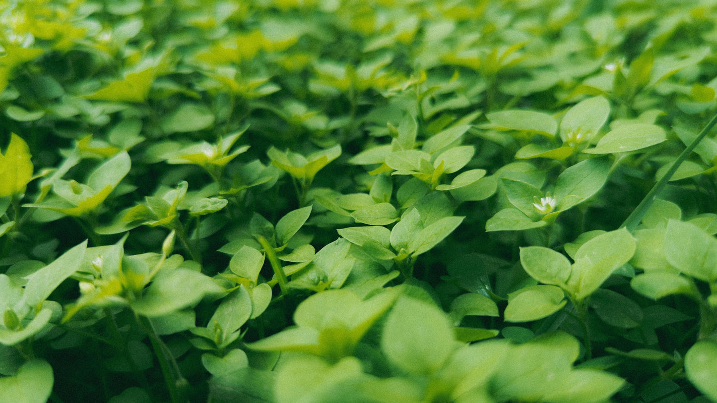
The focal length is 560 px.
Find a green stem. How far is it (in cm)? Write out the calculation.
Position in the image: (275, 265)
Endpoints: (262, 235), (288, 293)
Span in the image = sqrt((288 - 262)^2 + (293 - 235)^2) = 64 px
Physical span: about 1.4 cm
Depth = focal length * physical span / span in the image = 560 * 1.4 / 64 = 12.2 cm
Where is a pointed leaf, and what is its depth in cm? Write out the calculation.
Position in the image: (628, 139)
Endpoints: (583, 150), (664, 131)
Span in the image = sqrt((664 - 583)^2 + (150 - 131)^2) = 83 px
Physical span: about 2.0 cm
Depth = focal length * physical span / span in the image = 560 * 2.0 / 83 = 13.5 cm
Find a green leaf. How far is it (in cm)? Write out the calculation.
Position in the image: (173, 292)
Endpoints: (131, 306), (211, 279)
Span in the image = sqrt((211 - 131)^2 + (306 - 279)^2) = 84 px
Physical span: about 1.6 cm
Depth = focal length * physical span / span in the image = 560 * 1.6 / 84 = 10.7 cm
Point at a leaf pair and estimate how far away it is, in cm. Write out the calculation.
Position in the image: (549, 203)
Endpoints: (485, 226), (609, 169)
Span in the image = sqrt((609 - 485)^2 + (226 - 169)^2) = 136 px
Physical span: about 3.1 cm
Depth = focal length * physical span / span in the image = 560 * 3.1 / 136 = 12.8 cm
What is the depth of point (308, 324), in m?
0.102
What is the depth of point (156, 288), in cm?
10.8
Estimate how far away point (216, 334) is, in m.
0.115
